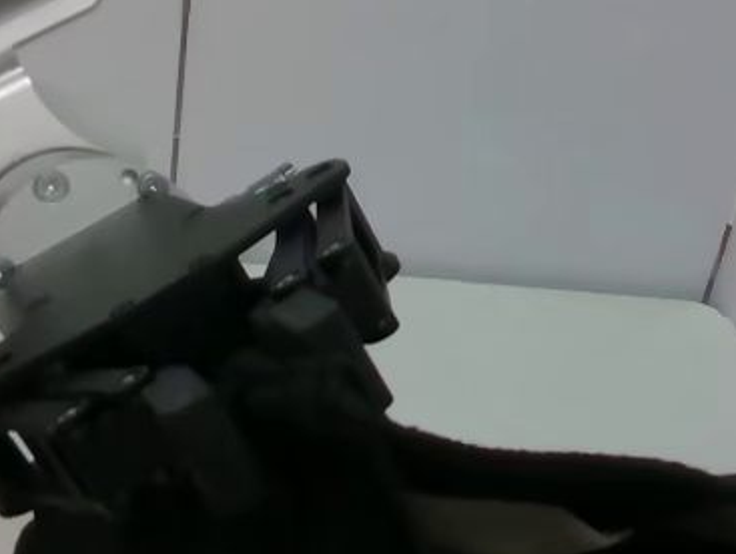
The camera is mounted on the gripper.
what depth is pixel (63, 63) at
77.1 centimeters
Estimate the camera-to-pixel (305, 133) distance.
81.1 centimeters
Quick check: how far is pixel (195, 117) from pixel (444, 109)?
16.2 centimeters
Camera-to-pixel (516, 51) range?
79.8 centimeters
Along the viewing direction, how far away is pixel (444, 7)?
77.7 centimeters
